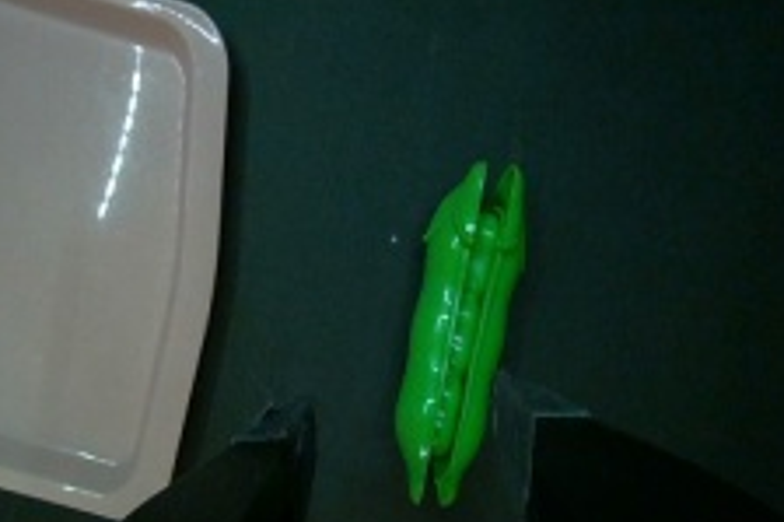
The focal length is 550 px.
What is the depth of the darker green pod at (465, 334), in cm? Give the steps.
Physical size: about 3.0 cm
Opposite edges: (413, 326), (503, 340)
Size in the image = sqrt((503 - 413)^2 + (340 - 326)^2) = 91 px
Distance = focal length * physical size / size in the image = 550 * 3.0 / 91 = 18.1 cm
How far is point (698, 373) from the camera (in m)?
0.19
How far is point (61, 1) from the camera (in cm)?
20.4
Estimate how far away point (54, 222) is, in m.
0.21
